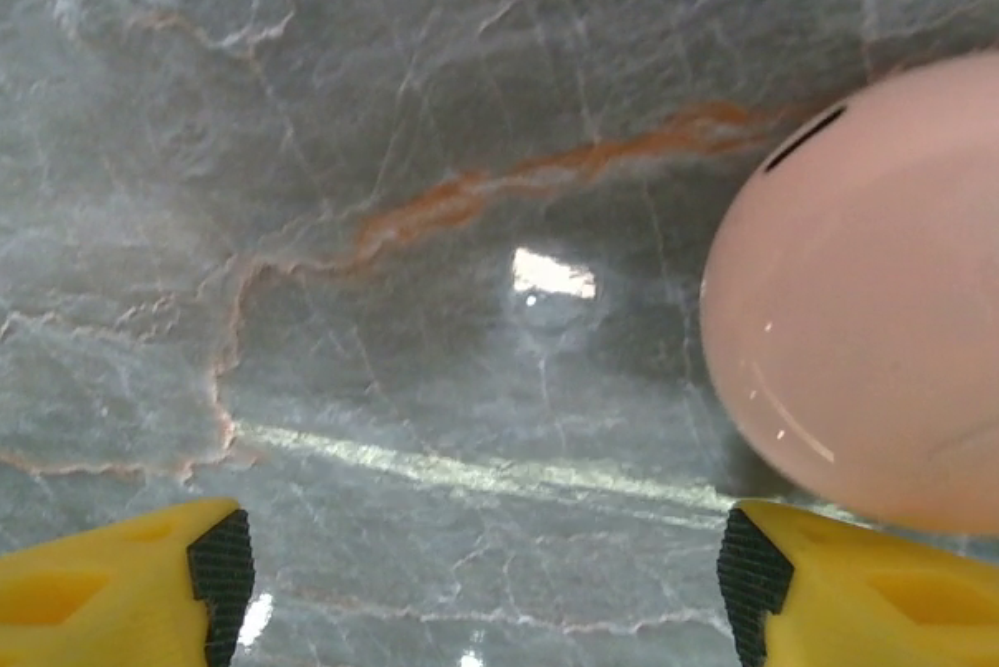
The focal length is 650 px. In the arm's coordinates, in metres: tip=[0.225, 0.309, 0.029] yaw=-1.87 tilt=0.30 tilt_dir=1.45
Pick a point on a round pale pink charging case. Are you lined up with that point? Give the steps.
Round pale pink charging case: pixel (865, 292)
Where the gripper would land: (508, 466)
Error right in the image ≈ 0.038 m
Error up in the image ≈ 0.047 m
Image right, in the arm's axes = (cos(yaw), sin(yaw)) = (cos(-1.87), sin(-1.87)) = (-0.295, -0.956)
Image up, in the arm's axes = (-sin(yaw), cos(yaw)) = (0.956, -0.295)
Move = error right × image right + error up × image up = 0.038 × (-0.295, -0.956) + 0.047 × (0.956, -0.295) = (0.034, -0.050) m
Target = tip + move = (0.225, 0.309) + (0.034, -0.050) = (0.259, 0.259) m
Length of the move = √(0.034² + (-0.050)²) = 0.060 m
Lined up (within 0.02 m)? 0.060 ≥ 0.02, so no
